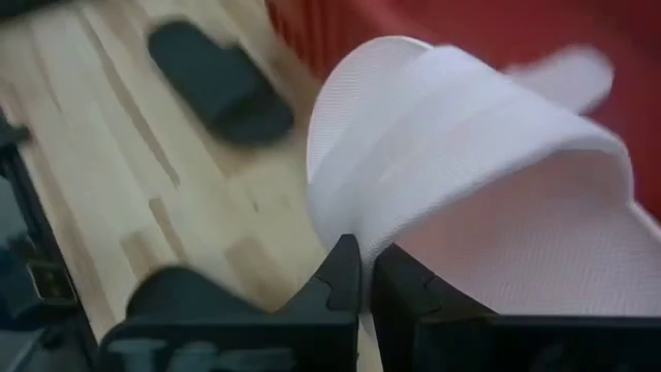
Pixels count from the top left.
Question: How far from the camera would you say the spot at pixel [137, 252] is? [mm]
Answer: 358 mm.

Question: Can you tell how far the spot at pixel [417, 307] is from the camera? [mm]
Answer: Roughly 62 mm from the viewpoint.

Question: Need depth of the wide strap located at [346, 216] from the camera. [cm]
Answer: I'd say 11.2 cm.

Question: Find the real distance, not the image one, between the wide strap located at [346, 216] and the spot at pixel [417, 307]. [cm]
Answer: I get 5.3 cm.

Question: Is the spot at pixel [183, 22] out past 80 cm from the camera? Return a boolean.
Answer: false

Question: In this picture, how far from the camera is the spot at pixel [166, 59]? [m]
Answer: The spot at pixel [166, 59] sits about 0.418 m away.

